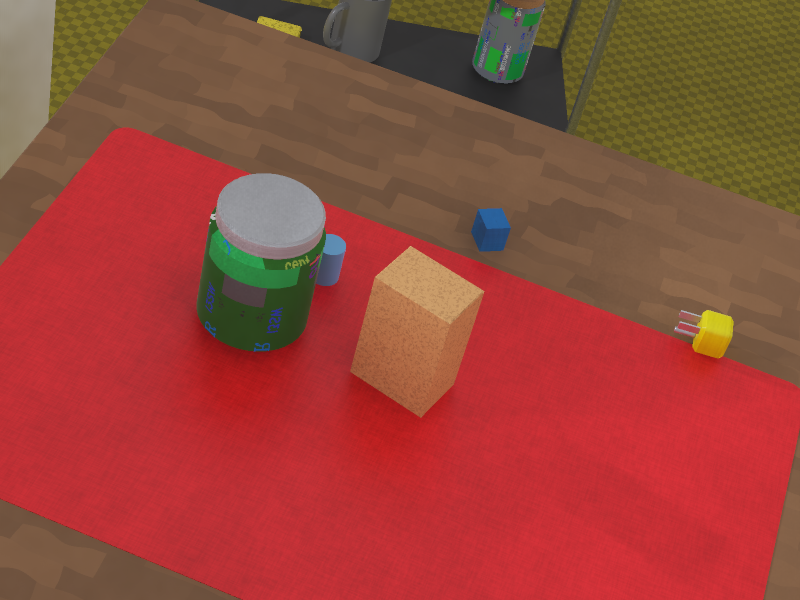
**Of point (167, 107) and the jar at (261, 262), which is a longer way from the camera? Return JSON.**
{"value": "point (167, 107)"}

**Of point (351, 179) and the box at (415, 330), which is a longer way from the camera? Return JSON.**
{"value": "point (351, 179)"}

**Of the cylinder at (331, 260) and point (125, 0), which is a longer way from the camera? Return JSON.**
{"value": "point (125, 0)"}

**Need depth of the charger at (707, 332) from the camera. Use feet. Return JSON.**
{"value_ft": 4.0}

